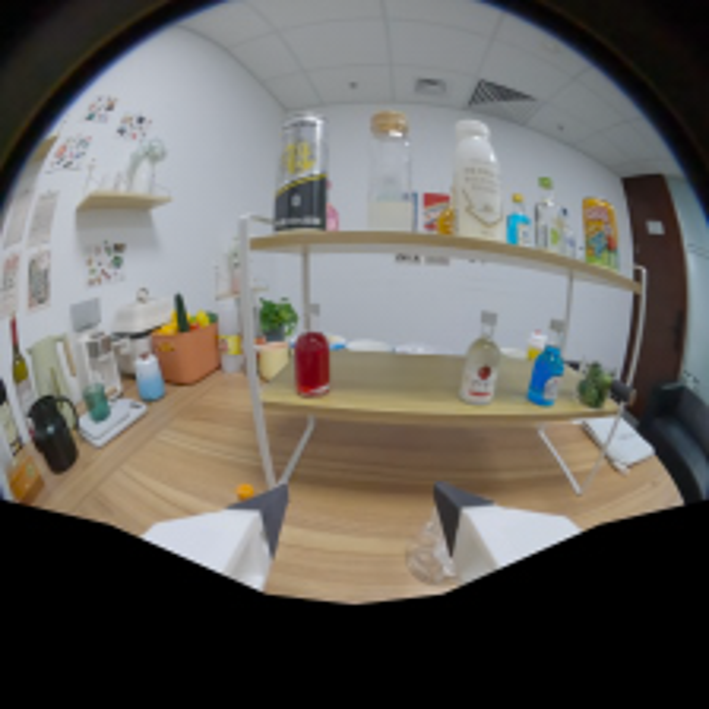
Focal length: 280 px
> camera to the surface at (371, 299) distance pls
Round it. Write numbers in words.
Two hundred five centimetres.
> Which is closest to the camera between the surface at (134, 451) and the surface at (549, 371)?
The surface at (549, 371).
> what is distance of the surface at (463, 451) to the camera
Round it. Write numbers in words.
Forty-four centimetres.
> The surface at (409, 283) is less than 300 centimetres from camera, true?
Yes.
